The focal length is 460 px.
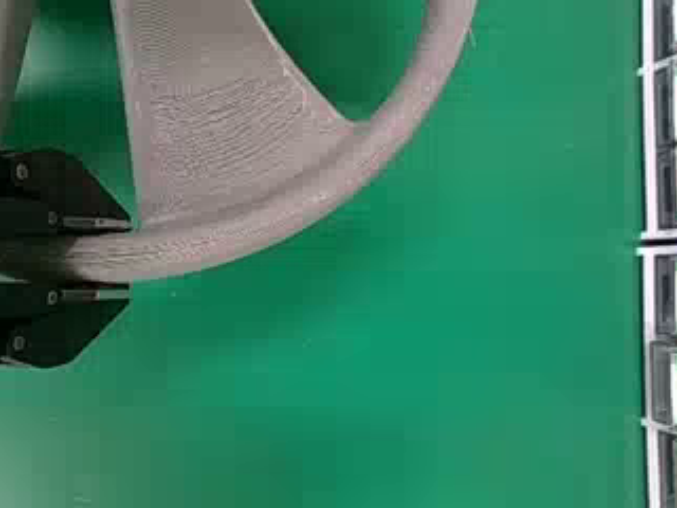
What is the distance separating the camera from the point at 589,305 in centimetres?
42.3

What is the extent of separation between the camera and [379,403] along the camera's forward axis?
1.208 ft

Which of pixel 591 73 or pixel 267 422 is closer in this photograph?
pixel 267 422

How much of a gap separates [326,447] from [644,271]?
0.339 metres

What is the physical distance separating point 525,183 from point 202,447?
350mm

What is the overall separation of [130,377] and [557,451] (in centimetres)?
36.2

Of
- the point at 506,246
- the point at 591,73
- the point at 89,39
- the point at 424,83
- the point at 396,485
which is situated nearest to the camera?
the point at 424,83

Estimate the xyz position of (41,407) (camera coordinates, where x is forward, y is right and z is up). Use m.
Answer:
(0.323, -0.220, -0.114)

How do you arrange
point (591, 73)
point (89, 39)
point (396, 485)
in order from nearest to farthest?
point (89, 39)
point (396, 485)
point (591, 73)

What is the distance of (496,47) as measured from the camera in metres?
0.408

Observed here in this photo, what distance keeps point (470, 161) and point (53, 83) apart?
337 mm

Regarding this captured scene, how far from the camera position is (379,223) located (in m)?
0.375

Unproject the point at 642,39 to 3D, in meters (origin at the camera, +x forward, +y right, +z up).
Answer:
(0.461, 0.296, 0.210)

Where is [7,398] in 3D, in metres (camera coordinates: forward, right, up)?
(0.317, -0.242, -0.106)

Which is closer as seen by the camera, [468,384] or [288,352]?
[288,352]

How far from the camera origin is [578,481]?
1.335 ft

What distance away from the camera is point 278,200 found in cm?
14.2

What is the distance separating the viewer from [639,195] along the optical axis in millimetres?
455

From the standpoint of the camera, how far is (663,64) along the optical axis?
442 millimetres

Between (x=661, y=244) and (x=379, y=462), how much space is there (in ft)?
1.074

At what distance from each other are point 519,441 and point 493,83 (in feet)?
1.011

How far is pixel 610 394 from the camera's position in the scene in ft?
1.394

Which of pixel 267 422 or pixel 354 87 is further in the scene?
pixel 354 87
